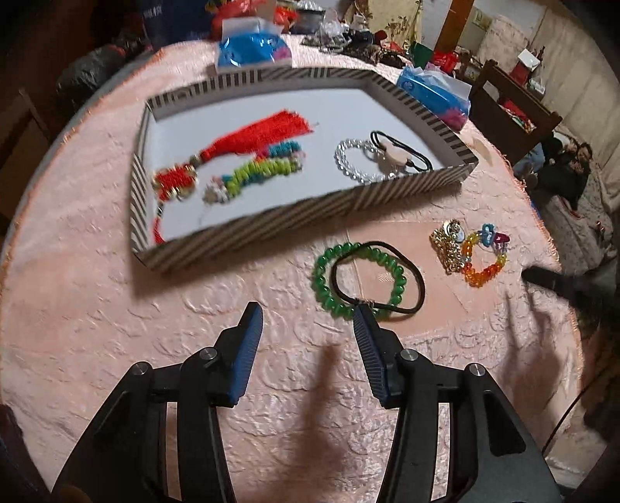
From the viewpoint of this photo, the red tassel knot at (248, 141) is 20.6 cm away.
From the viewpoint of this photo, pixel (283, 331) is 14.1 cm away.
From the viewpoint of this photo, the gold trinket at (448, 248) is 18.2 cm away.
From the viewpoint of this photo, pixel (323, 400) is 12.3 cm away.
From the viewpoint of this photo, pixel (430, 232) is 19.2 cm away.
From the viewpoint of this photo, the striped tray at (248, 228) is 14.3 cm away.
